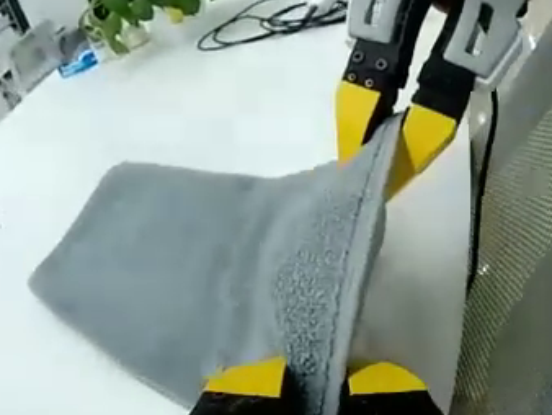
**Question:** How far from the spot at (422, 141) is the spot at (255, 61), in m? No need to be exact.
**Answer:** 0.42 m

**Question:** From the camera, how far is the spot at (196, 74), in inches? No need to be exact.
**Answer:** 20 in

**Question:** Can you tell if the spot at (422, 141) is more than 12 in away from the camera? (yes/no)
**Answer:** no

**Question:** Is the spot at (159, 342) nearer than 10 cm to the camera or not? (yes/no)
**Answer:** no

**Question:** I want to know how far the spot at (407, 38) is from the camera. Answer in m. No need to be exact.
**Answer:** 0.14 m

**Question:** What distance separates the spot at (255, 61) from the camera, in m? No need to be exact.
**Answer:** 0.49 m

